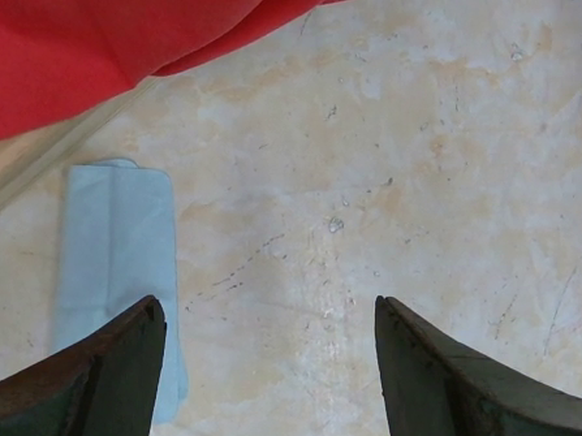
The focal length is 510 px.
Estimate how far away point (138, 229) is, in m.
0.266
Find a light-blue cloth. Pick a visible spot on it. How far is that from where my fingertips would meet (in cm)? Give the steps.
Where the fingertips would meet: at (270, 311), depth ≈ 14.9 cm
Light-blue cloth: at (120, 228), depth ≈ 26.2 cm
Ahead = object depth - fingertip depth = 26.2 - 14.9 = 11.3 cm
Right of the fingertips ≈ -7.7 cm
Down from the fingertips ≈ -2.8 cm
Straight-line distance = sqrt(ahead^2 + right^2 + down^2) = sqrt(11.3^2 + (-7.7)^2 + (-2.8)^2) = 14.0 cm
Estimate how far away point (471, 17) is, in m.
0.322
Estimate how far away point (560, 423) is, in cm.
6.1
